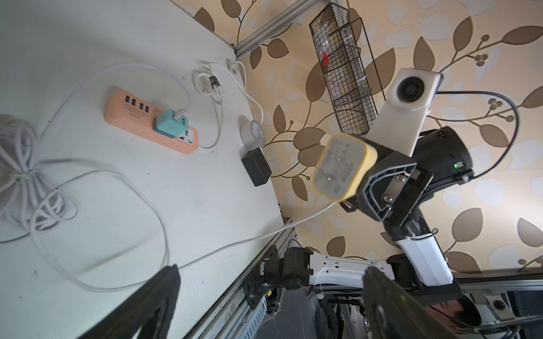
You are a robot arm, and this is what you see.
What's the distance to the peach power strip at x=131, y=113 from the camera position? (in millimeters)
306 millimeters
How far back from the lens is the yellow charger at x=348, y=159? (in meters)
0.149 meters
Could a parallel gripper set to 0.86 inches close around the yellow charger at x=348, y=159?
No
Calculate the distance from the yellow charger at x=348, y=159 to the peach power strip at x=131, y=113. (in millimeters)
335 millimeters
